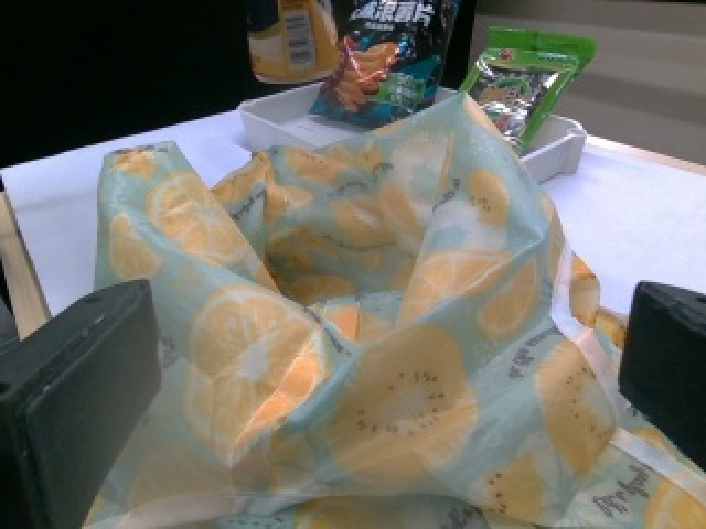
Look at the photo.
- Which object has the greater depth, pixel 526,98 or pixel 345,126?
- pixel 345,126
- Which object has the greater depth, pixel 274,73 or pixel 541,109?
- pixel 541,109
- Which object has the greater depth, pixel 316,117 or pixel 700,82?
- pixel 700,82
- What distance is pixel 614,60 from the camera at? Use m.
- 1.378 m
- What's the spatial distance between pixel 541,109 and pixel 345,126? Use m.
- 0.220 m
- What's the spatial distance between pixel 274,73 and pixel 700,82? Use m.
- 1.386 m
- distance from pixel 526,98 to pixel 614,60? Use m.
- 1.170 m
